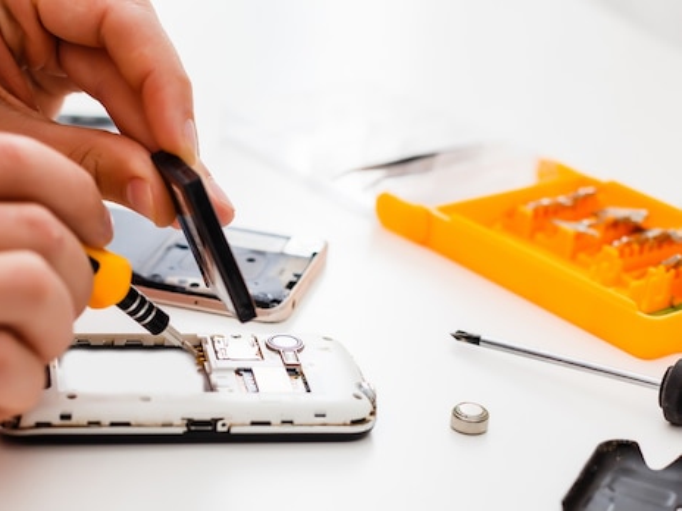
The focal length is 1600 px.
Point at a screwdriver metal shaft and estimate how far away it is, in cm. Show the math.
Position in the image: (557, 360)
Edges: (451, 335), (659, 385)
Span in the image = √((659 − 451)² + (385 − 335)²) = 214 px
Physical span ≈ 7.9 cm
Distance from the camera = focal length × physical span ÷ span in the image = 1600 × 7.9 ÷ 214 = 59.1 cm
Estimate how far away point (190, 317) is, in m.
0.614
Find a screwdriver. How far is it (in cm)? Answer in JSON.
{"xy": [110, 279], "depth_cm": 50.8}
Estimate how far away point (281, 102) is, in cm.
86.4
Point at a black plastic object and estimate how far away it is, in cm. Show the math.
Position in the image: (206, 235)
Edges: (163, 151), (247, 320)
Span in the image = √((247 − 163)² + (320 − 151)²) = 189 px
Physical span ≈ 6.1 cm
Distance from the camera = focal length × physical span ÷ span in the image = 1600 × 6.1 ÷ 189 = 51.6 cm
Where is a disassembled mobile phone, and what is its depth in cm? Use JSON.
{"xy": [200, 392], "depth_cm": 52.9}
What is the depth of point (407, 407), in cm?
55.3
